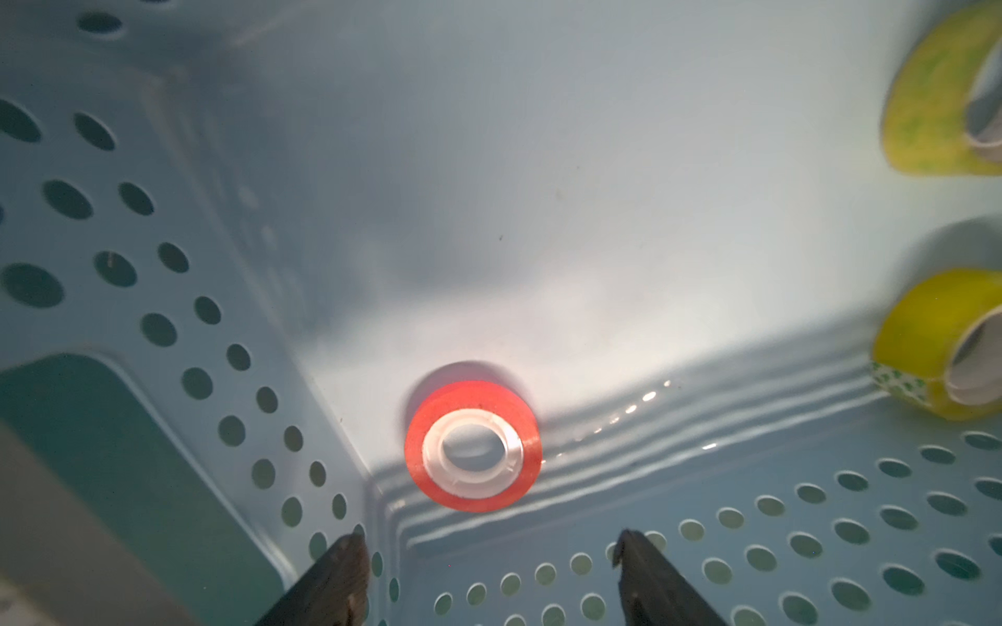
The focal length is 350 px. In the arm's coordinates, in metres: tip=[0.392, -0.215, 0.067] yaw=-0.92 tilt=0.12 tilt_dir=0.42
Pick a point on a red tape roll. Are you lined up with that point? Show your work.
Red tape roll: pixel (475, 394)
Spot straight below the gripper: (492, 428)
Gap right in the picture ~ -0.007 m
Gap up in the picture ~ 0.014 m
Picture right, in the arm's axes = (cos(yaw), sin(yaw)) = (cos(-0.92), sin(-0.92)) = (0.606, -0.796)
Picture up, in the arm's axes = (-sin(yaw), cos(yaw)) = (0.796, 0.606)
Move = gap right * picture right + gap up * picture up = -0.007 * (0.606, -0.796) + 0.014 * (0.796, 0.606) = (0.007, 0.014) m
New position = tip + move = (0.392, -0.215) + (0.007, 0.014) = (0.399, -0.201) m
Length of the move = sqrt(0.007**2 + 0.014**2) = 0.016 m
Lined up (within 0.02 m)? 0.016 < 0.02, so yes
